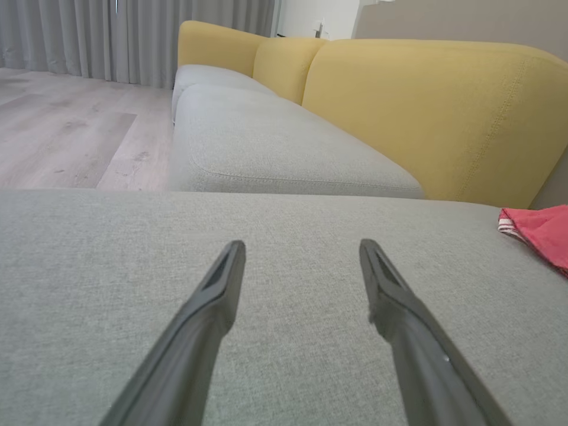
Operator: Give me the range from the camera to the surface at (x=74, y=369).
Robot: The image puts the surface at (x=74, y=369) at a depth of 0.129 meters.
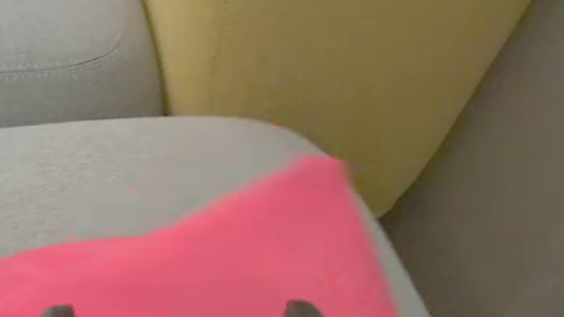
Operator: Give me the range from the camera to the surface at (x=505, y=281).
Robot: The image puts the surface at (x=505, y=281) at a depth of 0.589 meters.
